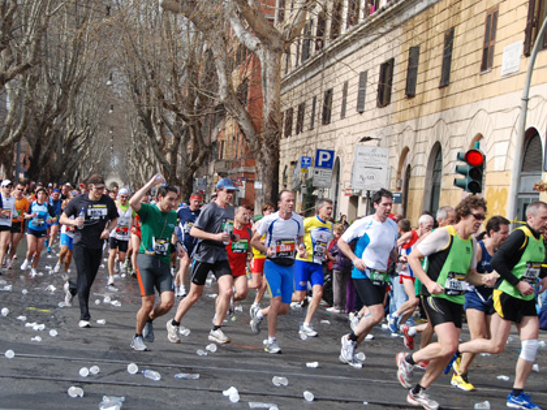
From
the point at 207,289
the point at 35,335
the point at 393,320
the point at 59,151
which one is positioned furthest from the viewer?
the point at 59,151

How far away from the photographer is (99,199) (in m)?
10.5

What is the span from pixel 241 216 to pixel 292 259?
141cm

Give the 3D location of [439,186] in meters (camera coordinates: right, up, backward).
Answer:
(4.39, 0.48, -22.89)

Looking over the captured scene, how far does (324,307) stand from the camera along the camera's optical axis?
1567 centimetres

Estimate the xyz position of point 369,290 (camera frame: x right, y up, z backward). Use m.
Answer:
(0.99, -0.89, -8.90)

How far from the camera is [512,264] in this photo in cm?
742

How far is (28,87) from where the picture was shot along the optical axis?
3208cm

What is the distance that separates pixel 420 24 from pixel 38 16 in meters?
11.8

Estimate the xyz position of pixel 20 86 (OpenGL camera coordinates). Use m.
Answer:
(-10.37, 4.85, -34.89)

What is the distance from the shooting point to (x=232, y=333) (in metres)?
10.8

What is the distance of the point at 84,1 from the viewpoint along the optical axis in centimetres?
3369

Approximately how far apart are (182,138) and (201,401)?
37.7m

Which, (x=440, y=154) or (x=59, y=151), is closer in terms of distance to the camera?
(x=440, y=154)

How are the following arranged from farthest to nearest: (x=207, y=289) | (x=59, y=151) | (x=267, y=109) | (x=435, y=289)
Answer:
(x=59, y=151)
(x=267, y=109)
(x=207, y=289)
(x=435, y=289)

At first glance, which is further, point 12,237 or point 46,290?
point 12,237

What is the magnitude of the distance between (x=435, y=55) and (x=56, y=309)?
50.5ft

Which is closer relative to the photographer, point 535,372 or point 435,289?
point 435,289

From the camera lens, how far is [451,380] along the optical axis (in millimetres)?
8628

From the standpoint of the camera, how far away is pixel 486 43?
20.4 metres

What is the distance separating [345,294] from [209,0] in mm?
14430

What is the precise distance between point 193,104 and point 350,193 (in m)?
8.25

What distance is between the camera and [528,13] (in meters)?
18.2
